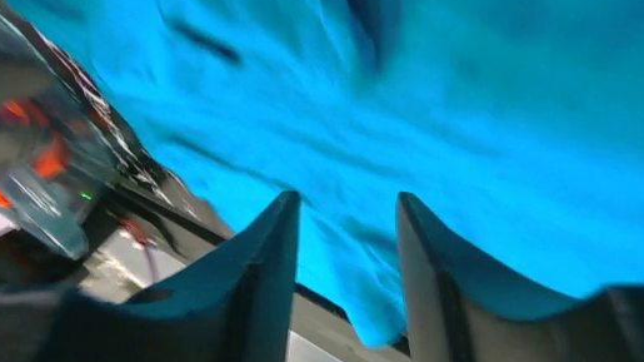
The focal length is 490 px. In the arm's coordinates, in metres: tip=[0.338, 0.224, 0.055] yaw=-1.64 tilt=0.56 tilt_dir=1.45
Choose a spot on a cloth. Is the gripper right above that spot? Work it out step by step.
Cloth: at (485, 24)
Spot straight below the gripper: (414, 110)
Error right in the image ~ 0.020 m
Error up in the image ~ 0.046 m
Image right, in the arm's axes = (cos(yaw), sin(yaw)) = (cos(-1.64), sin(-1.64)) = (-0.069, -0.998)
Image up, in the arm's axes = (-sin(yaw), cos(yaw)) = (0.998, -0.069)
Move = error right * image right + error up * image up = 0.020 * (-0.069, -0.998) + 0.046 * (0.998, -0.069) = (0.045, -0.023) m
Goal = tip + move = (0.338, 0.224) + (0.045, -0.023) = (0.383, 0.201) m
Distance to move = sqrt(0.045**2 + (-0.023)**2) = 0.051 m
Lined up (within 0.02 m)? 0.051 >= 0.02, so no
